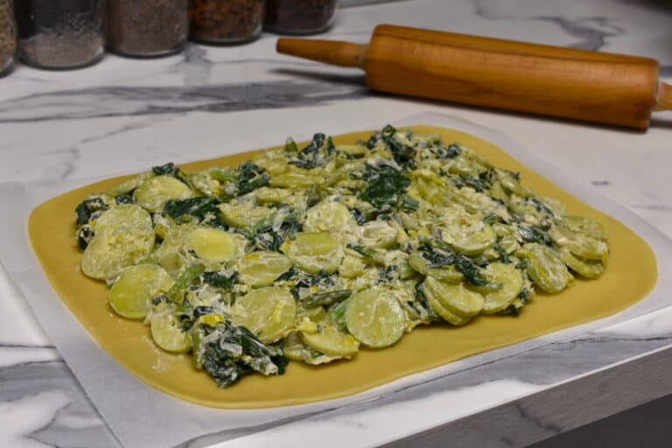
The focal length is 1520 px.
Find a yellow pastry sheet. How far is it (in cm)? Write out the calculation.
Location: (369, 362)
Edges: (76, 314), (654, 283)
Apparent size = √((654 - 76)² + (314 - 283)²) = 579 px
Actual size ≈ 36.3 cm
Depth = focal length · actual size / apparent size = 1520 · 36.3 / 579 = 95.3 cm
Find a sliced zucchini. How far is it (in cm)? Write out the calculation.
Location: (118, 241)
Edges: (87, 276), (145, 212)
Apparent size = √((145 - 87)² + (276 - 212)²) = 86 px
Actual size ≈ 5.6 cm
Depth = focal length · actual size / apparent size = 1520 · 5.6 / 86 = 99.0 cm
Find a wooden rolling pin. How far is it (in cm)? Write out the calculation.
Location: (501, 73)
Edges: (277, 42), (669, 98)
Apparent size = √((669 - 277)² + (98 - 42)²) = 396 px
Actual size ≈ 33.2 cm
Depth = focal length · actual size / apparent size = 1520 · 33.2 / 396 = 127.4 cm
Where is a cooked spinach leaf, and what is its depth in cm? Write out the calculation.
Location: (235, 354)
Edges: (194, 347), (287, 362)
Apparent size = √((287 - 194)² + (362 - 347)²) = 94 px
Actual size ≈ 5.6 cm
Depth = focal length · actual size / apparent size = 1520 · 5.6 / 94 = 90.6 cm
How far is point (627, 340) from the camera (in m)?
0.969
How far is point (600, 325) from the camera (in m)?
0.979
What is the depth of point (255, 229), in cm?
99.9
